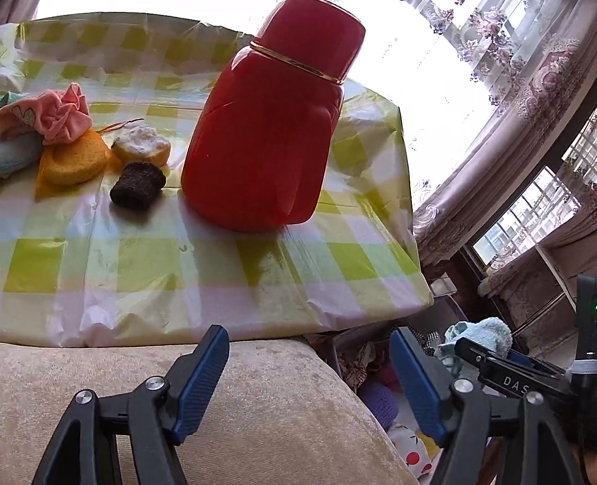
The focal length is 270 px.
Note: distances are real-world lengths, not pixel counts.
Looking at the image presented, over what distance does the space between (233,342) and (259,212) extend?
12.2cm

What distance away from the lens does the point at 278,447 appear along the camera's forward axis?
10.1cm

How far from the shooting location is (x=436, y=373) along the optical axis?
0.074 metres

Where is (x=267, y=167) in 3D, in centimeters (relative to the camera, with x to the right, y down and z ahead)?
(-2.6, -6.3, 22.2)

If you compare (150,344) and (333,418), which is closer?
(333,418)

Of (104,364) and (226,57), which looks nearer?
(104,364)

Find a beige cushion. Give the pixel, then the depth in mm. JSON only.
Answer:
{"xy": [224, 416], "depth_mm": 108}

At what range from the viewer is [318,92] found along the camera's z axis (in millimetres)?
194

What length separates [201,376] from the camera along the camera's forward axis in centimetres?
7.8

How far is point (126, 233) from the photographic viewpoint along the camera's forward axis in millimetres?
207

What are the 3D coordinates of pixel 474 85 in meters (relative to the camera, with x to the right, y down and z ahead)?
(0.758, -0.708, 0.853)

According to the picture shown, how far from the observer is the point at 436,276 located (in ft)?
5.522

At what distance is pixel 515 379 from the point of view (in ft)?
0.403

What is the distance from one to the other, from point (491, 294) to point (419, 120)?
1461 millimetres

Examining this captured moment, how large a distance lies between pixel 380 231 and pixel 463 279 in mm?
1889

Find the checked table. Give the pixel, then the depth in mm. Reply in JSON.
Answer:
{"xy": [158, 271], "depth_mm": 199}

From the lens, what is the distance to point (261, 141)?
0.207 meters

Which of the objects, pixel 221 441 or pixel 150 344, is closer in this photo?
pixel 221 441

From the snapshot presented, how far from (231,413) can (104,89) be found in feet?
1.838
